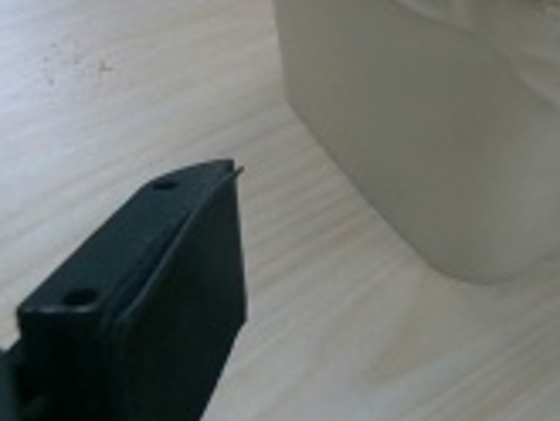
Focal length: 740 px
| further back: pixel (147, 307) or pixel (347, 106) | pixel (347, 106) |
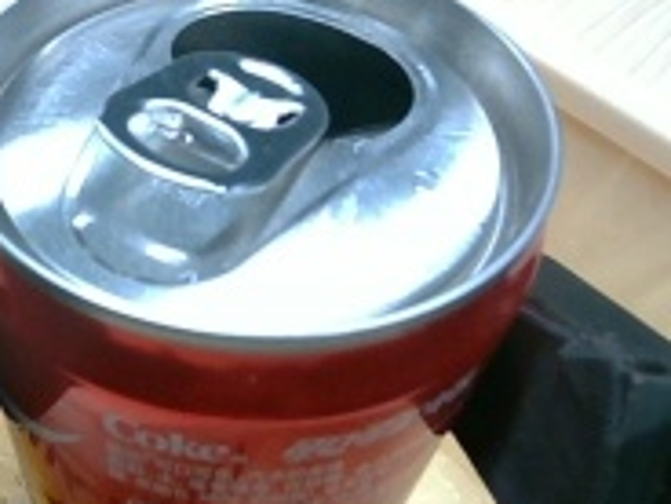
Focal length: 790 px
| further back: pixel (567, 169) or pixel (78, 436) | pixel (567, 169) |
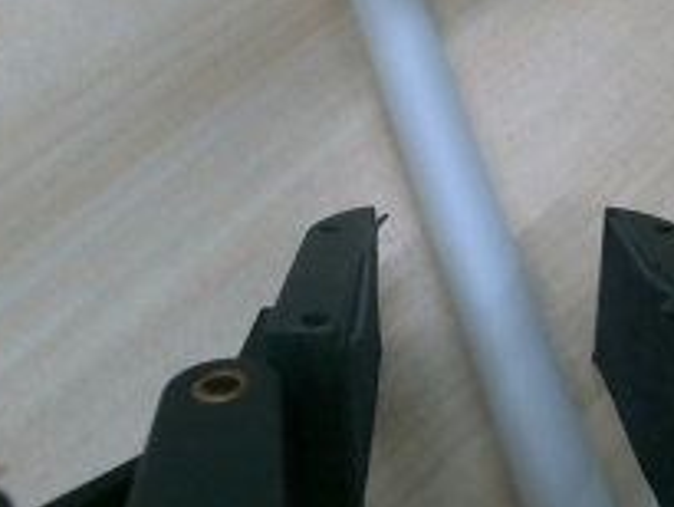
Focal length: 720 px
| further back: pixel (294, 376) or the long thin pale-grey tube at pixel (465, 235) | the long thin pale-grey tube at pixel (465, 235) |
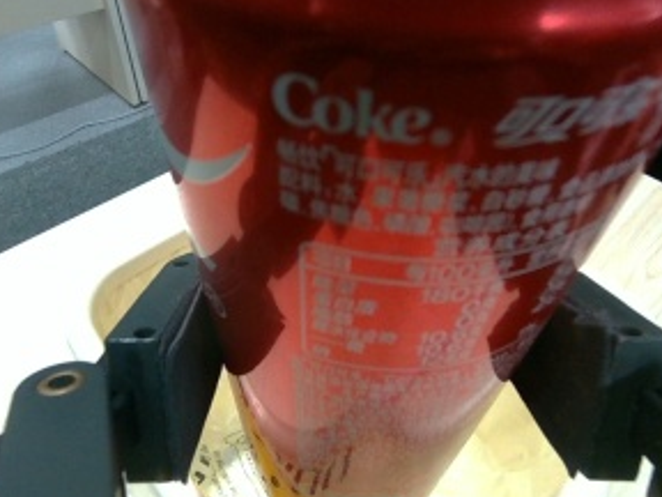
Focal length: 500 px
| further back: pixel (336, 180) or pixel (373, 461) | pixel (373, 461) |
